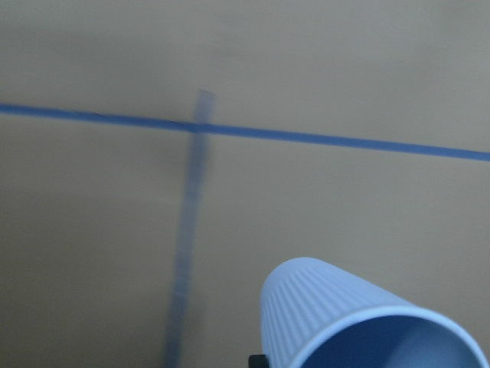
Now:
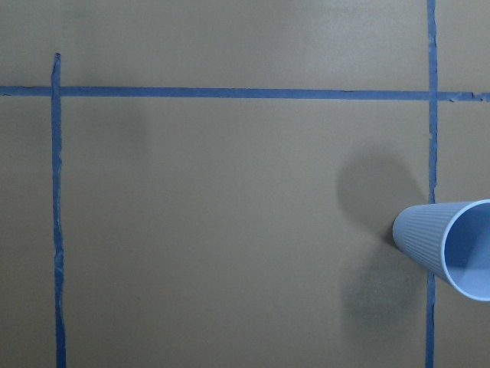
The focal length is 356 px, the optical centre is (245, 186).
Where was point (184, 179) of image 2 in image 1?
[346, 230]
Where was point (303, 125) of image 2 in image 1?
[463, 186]
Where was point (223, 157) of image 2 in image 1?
[384, 212]
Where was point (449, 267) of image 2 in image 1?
out of view
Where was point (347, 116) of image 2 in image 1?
out of view
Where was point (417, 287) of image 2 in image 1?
out of view
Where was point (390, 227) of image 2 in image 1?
out of view
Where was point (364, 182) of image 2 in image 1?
out of view
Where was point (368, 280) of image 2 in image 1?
out of view
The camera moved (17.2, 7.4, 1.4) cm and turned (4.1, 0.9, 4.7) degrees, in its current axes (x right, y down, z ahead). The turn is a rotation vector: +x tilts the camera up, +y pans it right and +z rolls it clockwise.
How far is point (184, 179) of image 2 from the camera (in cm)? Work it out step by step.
In image 1: (346, 230)
Lens distortion: small
With the camera's turn undone = (346, 230) rotated by (-4.1, -0.9, -4.7) degrees = (345, 248)
Shift in x = 345 − 184 = 161 px
Pixels from centre = 345 − 245 = 100 px
Depth = (focal length × move right − pixels from centre × move ahead) ÷ shift = (356 × 17.2 − 100 × 1.4) ÷ 161 = (6123.2 − 140) ÷ 161 = 5983.2 ÷ 161 = 37.2 cm
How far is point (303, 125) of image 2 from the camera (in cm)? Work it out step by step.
In image 1: (463, 186)
Lens distortion: small
With the camera's turn undone = (463, 186) rotated by (-4.1, -0.9, -4.7) degrees = (456, 194)
Shift in x = 456 − 303 = 153 px
Pixels from centre = 456 − 245 = 211 px
Depth = (focal length × move right − pixels from centre × move ahead) ÷ shift = (356 × 17.2 − 211 × 1.4) ÷ 153 = (6123.2 − 295.4) ÷ 153 = 5827.8 ÷ 153 = 38.1 cm
